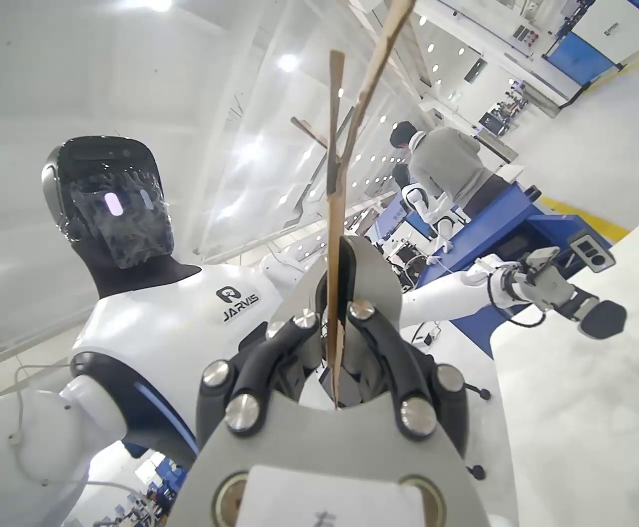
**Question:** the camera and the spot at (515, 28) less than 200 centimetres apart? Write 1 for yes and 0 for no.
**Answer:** 0

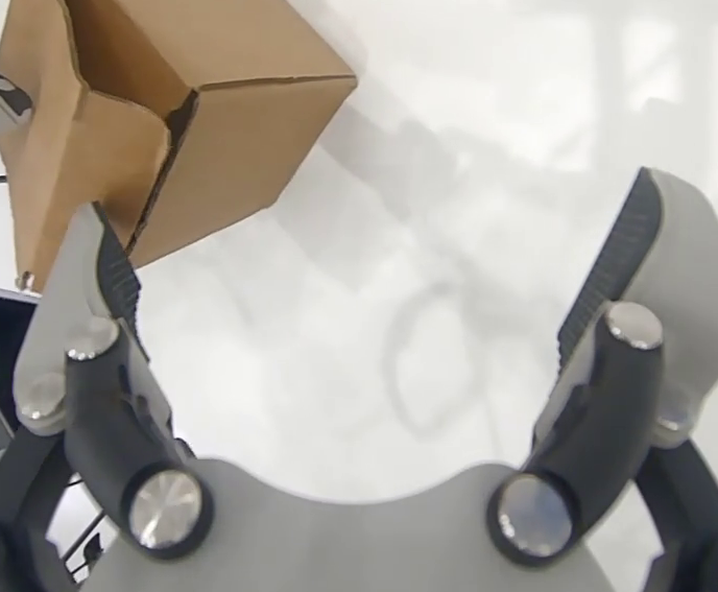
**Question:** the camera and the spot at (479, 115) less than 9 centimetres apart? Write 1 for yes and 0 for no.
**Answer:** 0

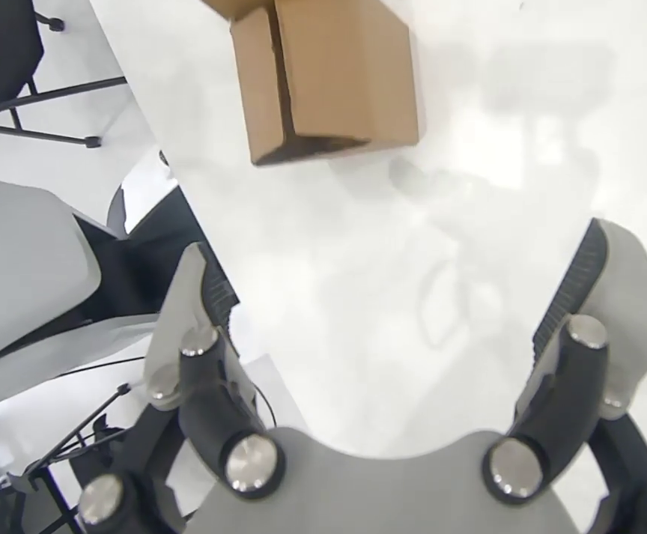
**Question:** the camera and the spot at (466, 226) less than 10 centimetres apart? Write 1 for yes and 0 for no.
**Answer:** 0

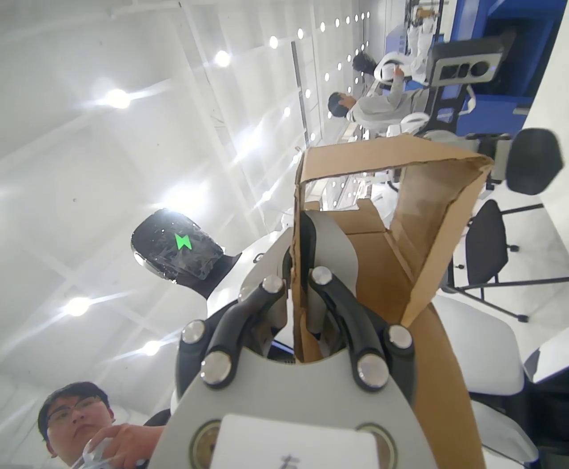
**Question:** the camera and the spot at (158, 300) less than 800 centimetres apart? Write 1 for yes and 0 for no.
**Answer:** 1

